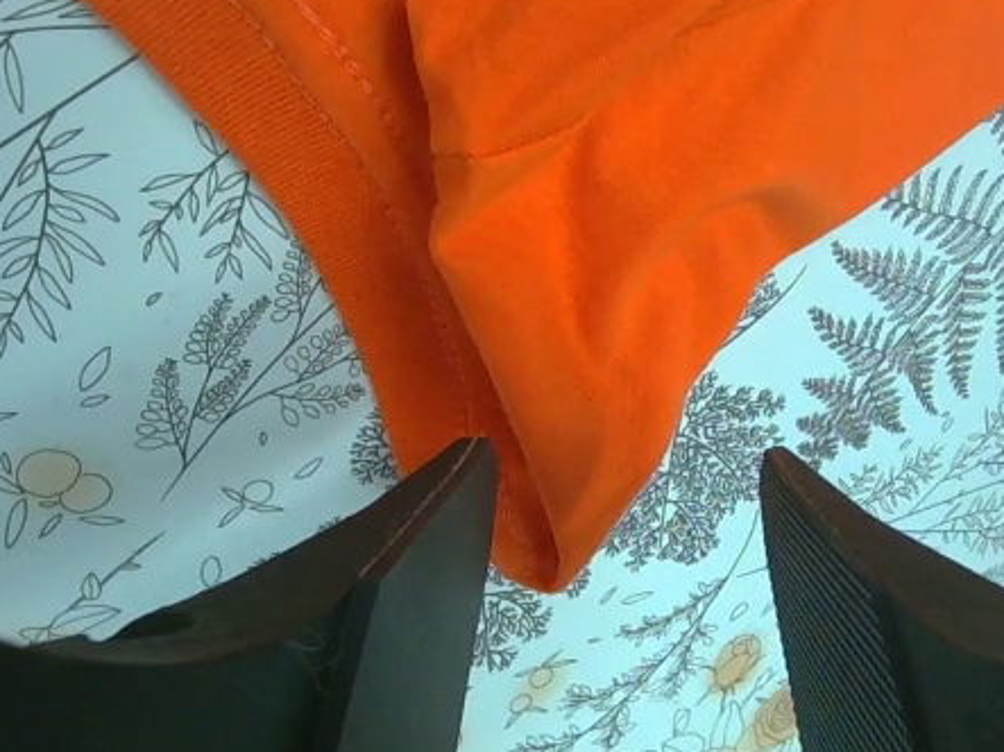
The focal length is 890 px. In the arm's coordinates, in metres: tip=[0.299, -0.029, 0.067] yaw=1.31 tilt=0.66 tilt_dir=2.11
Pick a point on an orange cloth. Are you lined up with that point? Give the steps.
Orange cloth: pixel (551, 64)
Spot straight below the gripper: (582, 424)
Gap right in the image ≈ 0.000 m
Gap up in the image ≈ 0.062 m
Image right, in the arm's axes = (cos(yaw), sin(yaw)) = (cos(1.31), sin(1.31)) = (0.258, 0.966)
Image up, in the arm's axes = (-sin(yaw), cos(yaw)) = (-0.966, 0.258)
Move = gap right * image right + gap up * image up = 0.000 * (0.258, 0.966) + 0.062 * (-0.966, 0.258) = (-0.060, 0.016) m
Goal = tip + move = (0.299, -0.029) + (-0.060, 0.016) = (0.239, -0.013) m
Length of the move = sqrt((-0.060)^2 + 0.016^2) = 0.062 m
Lined up (within 0.02 m)? 0.062 >= 0.02, so no
